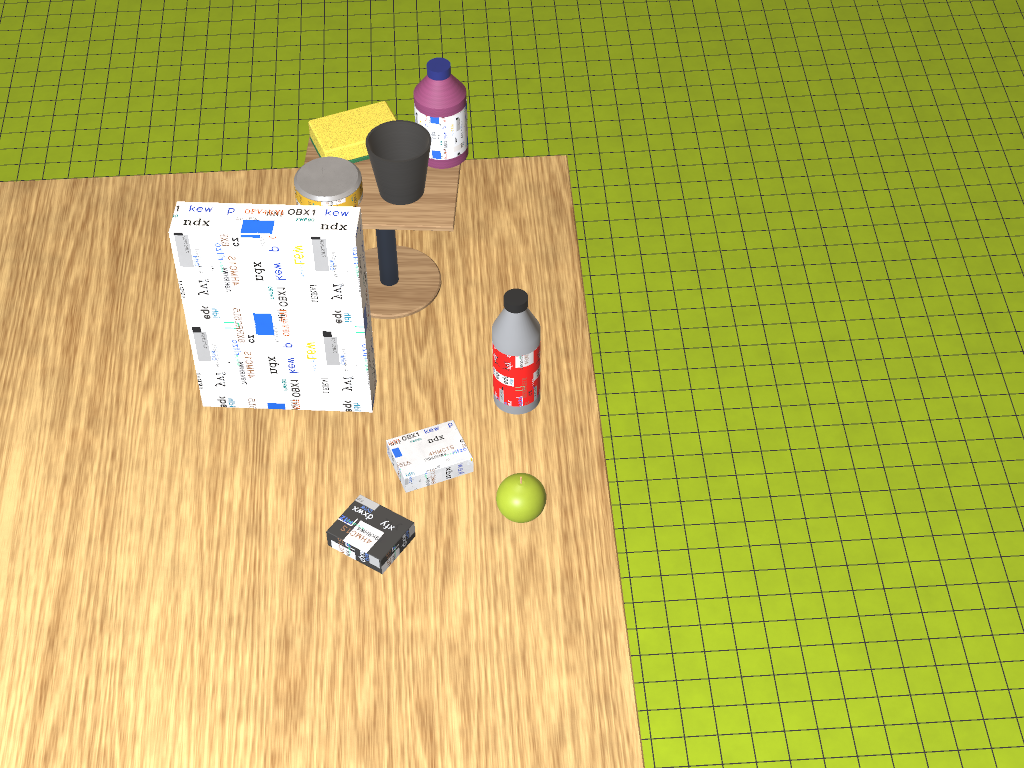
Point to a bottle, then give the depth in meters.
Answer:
(443, 114), 2.300 meters

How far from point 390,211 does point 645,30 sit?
176.2 cm

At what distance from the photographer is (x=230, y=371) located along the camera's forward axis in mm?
2302

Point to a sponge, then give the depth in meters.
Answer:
(348, 131), 2.368 meters

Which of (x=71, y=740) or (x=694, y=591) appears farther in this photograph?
(x=694, y=591)

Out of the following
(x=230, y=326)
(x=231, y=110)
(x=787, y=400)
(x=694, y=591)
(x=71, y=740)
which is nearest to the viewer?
(x=71, y=740)

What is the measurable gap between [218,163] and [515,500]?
5.503 ft

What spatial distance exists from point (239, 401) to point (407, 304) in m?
0.274

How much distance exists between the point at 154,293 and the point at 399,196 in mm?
411

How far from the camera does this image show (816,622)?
287.4 cm

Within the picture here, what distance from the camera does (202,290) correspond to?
7.220ft

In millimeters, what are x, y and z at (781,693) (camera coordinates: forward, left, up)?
(2785, -408, -469)

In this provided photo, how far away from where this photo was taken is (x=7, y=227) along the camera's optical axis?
2592 millimetres

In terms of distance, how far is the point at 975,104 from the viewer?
374.7cm

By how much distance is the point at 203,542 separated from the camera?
220.4 centimetres

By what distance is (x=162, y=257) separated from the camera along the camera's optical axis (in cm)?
254.6

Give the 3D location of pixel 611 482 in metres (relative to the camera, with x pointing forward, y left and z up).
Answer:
(3.073, -0.166, -0.165)

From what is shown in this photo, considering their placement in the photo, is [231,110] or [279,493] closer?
[279,493]

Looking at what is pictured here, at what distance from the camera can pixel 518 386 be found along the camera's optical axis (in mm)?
2302
